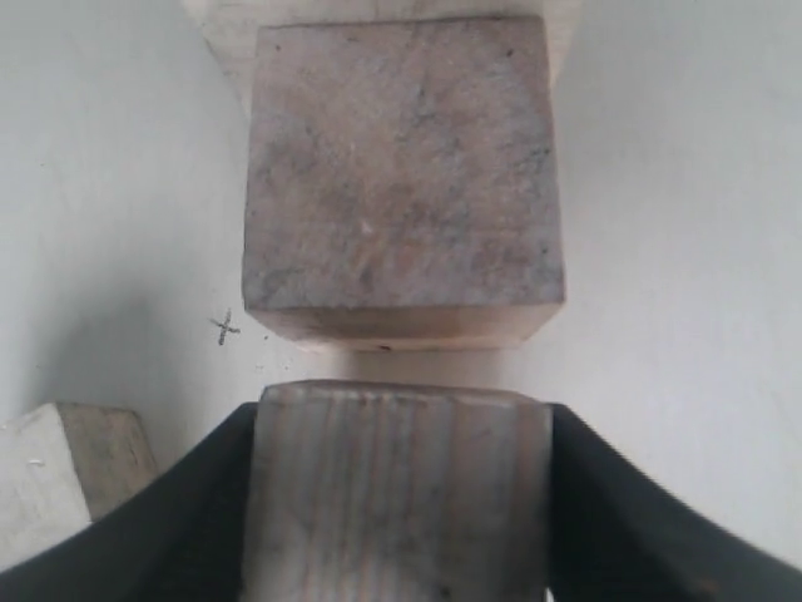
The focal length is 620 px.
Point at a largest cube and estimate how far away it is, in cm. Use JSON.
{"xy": [402, 220], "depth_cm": 11.7}
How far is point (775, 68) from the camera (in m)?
0.19
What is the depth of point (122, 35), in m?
0.20
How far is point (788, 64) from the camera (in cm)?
18.8
